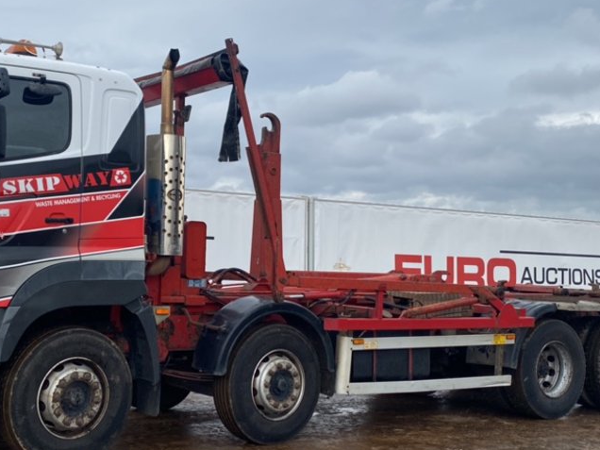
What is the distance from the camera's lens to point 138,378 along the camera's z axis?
22.0ft

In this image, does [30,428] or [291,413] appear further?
[291,413]

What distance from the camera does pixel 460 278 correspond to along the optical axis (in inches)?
705

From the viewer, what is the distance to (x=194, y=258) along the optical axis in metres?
7.44

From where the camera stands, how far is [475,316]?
29.8 ft

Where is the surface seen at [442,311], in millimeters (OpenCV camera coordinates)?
(1406, 859, 8798)

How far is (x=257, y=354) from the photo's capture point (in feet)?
24.0

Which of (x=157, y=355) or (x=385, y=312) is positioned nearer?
(x=157, y=355)

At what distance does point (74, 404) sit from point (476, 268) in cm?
1301

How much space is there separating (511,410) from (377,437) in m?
2.29

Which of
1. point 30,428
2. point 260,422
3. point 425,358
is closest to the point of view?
point 30,428

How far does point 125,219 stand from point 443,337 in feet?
11.9

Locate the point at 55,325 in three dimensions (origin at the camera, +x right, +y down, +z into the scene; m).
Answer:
(-1.82, 0.75, 6.43)

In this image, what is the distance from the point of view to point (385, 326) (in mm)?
8161

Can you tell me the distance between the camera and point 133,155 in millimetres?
6718

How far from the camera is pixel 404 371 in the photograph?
335 inches

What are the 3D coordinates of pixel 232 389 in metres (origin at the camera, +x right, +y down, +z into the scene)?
(-0.55, 1.34, 7.13)

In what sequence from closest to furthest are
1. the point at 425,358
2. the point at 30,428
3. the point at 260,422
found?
the point at 30,428
the point at 260,422
the point at 425,358

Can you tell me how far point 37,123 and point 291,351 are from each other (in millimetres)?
2875

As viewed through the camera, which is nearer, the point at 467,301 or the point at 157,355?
the point at 157,355

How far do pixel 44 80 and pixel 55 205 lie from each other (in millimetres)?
925

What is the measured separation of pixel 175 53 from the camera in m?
7.19

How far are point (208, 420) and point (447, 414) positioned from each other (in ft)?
8.83
